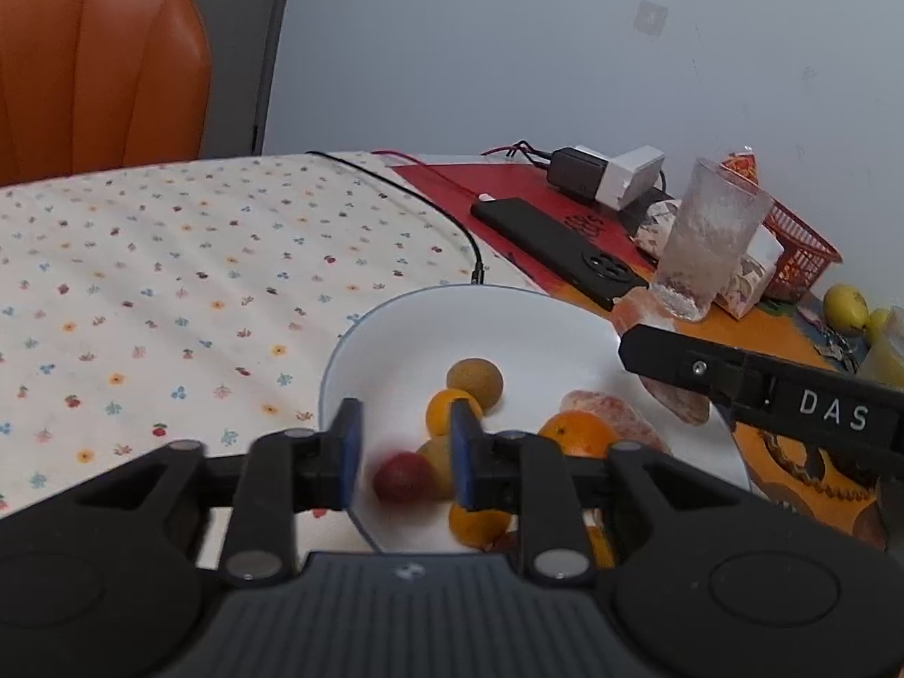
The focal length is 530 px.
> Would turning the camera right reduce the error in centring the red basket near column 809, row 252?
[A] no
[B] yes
B
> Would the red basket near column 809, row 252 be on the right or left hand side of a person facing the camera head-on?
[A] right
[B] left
B
